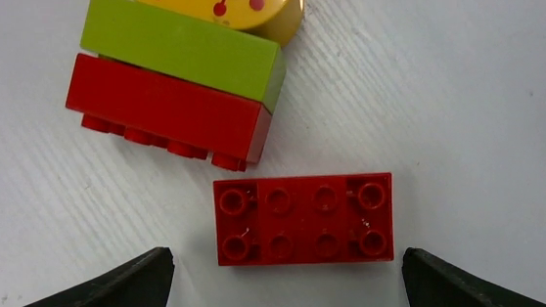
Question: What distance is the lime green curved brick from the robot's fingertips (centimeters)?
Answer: 8.1

